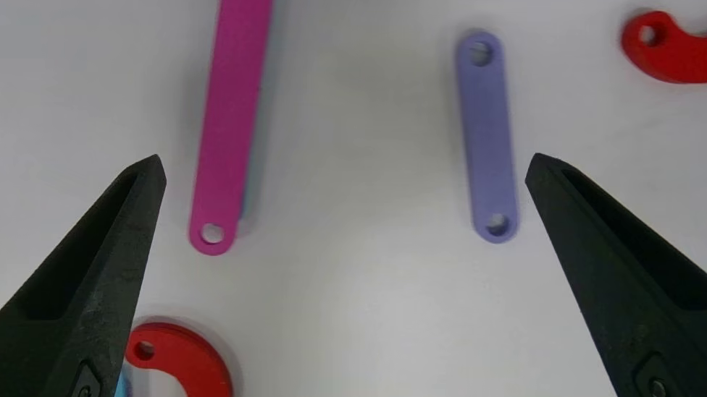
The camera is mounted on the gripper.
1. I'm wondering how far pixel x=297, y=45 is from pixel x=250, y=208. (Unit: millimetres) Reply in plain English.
The real-world distance between pixel x=250, y=208 and pixel x=297, y=45 is approximately 73 millimeters.
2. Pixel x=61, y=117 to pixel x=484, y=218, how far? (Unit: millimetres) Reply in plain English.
The distance from pixel x=61, y=117 to pixel x=484, y=218 is 188 millimeters.
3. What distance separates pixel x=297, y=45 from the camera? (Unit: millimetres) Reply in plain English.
The camera sees pixel x=297, y=45 at a depth of 193 millimeters.
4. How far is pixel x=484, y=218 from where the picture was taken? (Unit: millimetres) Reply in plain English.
From the lens, pixel x=484, y=218 is about 203 millimeters away.
